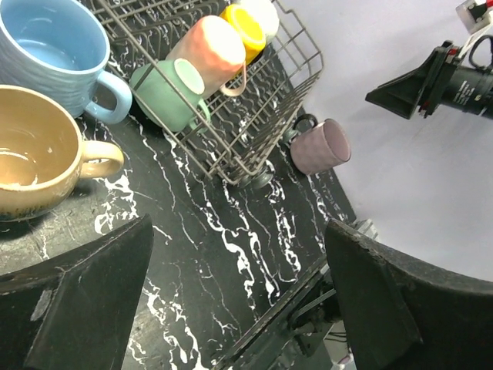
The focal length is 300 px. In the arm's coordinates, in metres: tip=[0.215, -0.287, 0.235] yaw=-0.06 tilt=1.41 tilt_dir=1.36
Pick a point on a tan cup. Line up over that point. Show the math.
Tan cup: at (45, 156)
Spot straight below the gripper: (90, 283)
Gap right in the picture ≈ -0.074 m
Gap up in the picture ≈ 0.100 m
Picture right, in the arm's axes = (cos(yaw), sin(yaw)) = (cos(-0.06), sin(-0.06)) = (0.998, -0.060)
Picture up, in the arm's axes = (-sin(yaw), cos(yaw)) = (0.060, 0.998)
Move = gap right · picture right + gap up · picture up = -0.074 · (0.998, -0.060) + 0.100 · (0.060, 0.998) = (-0.068, 0.104) m
Target = tip + move = (0.215, -0.287) + (-0.068, 0.104) = (0.147, -0.183) m
Distance to move = √((-0.068)² + 0.104²) = 0.124 m
Lined up to begin with (within 0.02 m)? 0.124 ≥ 0.02, so no
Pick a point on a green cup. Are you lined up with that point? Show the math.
Green cup: at (156, 92)
Spot straight below the gripper: (90, 283)
Gap right in the picture ≈ 0.009 m
Gap up in the picture ≈ 0.214 m
Picture right, in the arm's axes = (cos(yaw), sin(yaw)) = (cos(-0.06), sin(-0.06)) = (0.998, -0.060)
Picture up, in the arm's axes = (-sin(yaw), cos(yaw)) = (0.060, 0.998)
Move = gap right · picture right + gap up · picture up = 0.009 · (0.998, -0.060) + 0.214 · (0.060, 0.998) = (0.022, 0.213) m
Target = tip + move = (0.215, -0.287) + (0.022, 0.213) = (0.237, -0.074) m
Distance to move = √(0.022² + 0.213²) = 0.214 m
Lined up (within 0.02 m)? 0.214 ≥ 0.02, so no
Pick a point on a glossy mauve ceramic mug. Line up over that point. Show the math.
Glossy mauve ceramic mug: at (211, 45)
Spot straight below the gripper: (90, 283)
Gap right in the picture ≈ 0.050 m
Gap up in the picture ≈ 0.288 m
Picture right, in the arm's axes = (cos(yaw), sin(yaw)) = (cos(-0.06), sin(-0.06)) = (0.998, -0.060)
Picture up, in the arm's axes = (-sin(yaw), cos(yaw)) = (0.060, 0.998)
Move = gap right · picture right + gap up · picture up = 0.050 · (0.998, -0.060) + 0.288 · (0.060, 0.998) = (0.067, 0.284) m
Target = tip + move = (0.215, -0.287) + (0.067, 0.284) = (0.282, -0.003) m
Distance to move = √(0.067² + 0.284²) = 0.292 m
Lined up to begin with (within 0.02 m)? 0.292 ≥ 0.02, so no
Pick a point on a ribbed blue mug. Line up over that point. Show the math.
Ribbed blue mug: at (54, 42)
Spot straight below the gripper: (90, 283)
Gap right in the picture ≈ -0.103 m
Gap up in the picture ≈ 0.224 m
Picture right, in the arm's axes = (cos(yaw), sin(yaw)) = (cos(-0.06), sin(-0.06)) = (0.998, -0.060)
Picture up, in the arm's axes = (-sin(yaw), cos(yaw)) = (0.060, 0.998)
Move = gap right · picture right + gap up · picture up = -0.103 · (0.998, -0.060) + 0.224 · (0.060, 0.998) = (-0.089, 0.230) m
Target = tip + move = (0.215, -0.287) + (-0.089, 0.230) = (0.126, -0.057) m
Distance to move = √((-0.089)² + 0.230²) = 0.247 m
Lined up to begin with (within 0.02 m)? 0.247 ≥ 0.02, so no
